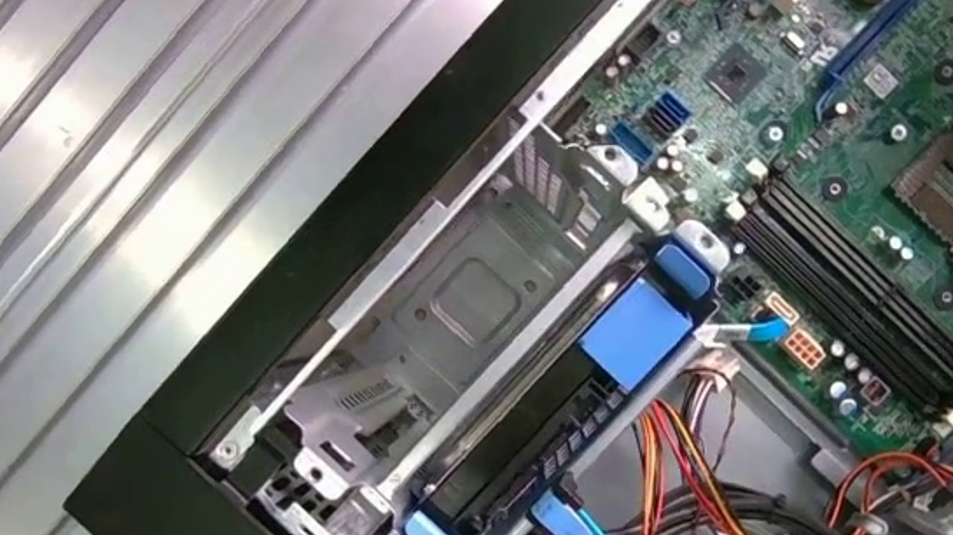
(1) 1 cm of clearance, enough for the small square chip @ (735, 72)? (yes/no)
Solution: No
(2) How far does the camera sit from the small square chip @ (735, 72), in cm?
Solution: 32.9 cm.
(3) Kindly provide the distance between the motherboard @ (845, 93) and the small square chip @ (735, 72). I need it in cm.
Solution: Best guess: 5.5 cm.
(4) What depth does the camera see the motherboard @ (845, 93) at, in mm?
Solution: That's 331 mm.
